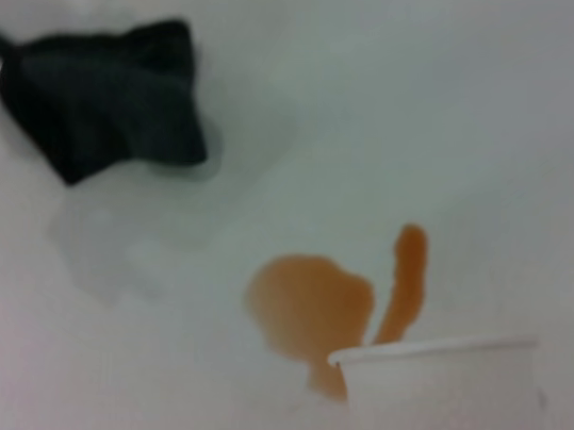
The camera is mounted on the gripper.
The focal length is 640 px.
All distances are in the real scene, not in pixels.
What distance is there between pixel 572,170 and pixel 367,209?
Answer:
About 0.100 meters
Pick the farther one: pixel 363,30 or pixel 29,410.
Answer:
Pixel 363,30
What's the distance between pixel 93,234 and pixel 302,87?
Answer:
About 0.130 meters
